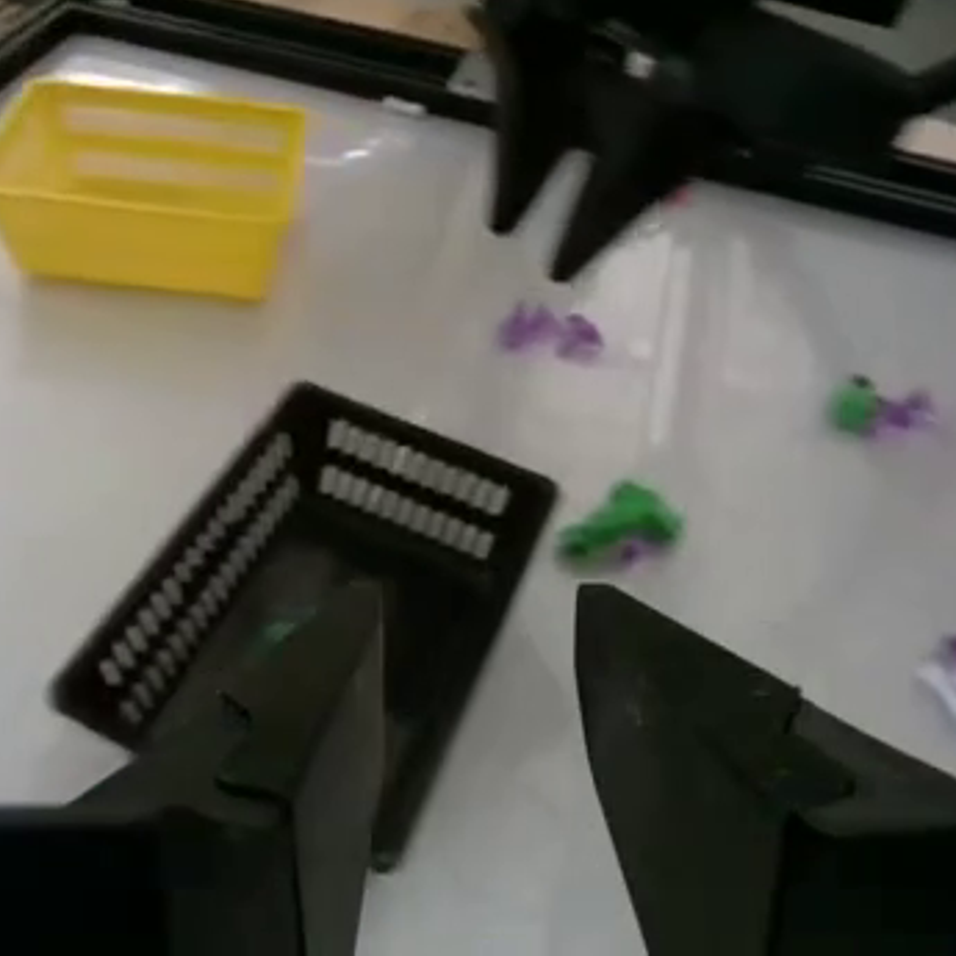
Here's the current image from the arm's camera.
the black basket near [353, 497] left or right of hand: Left
sensor-to-black basket near [353, 497] distance: 37 centimeters
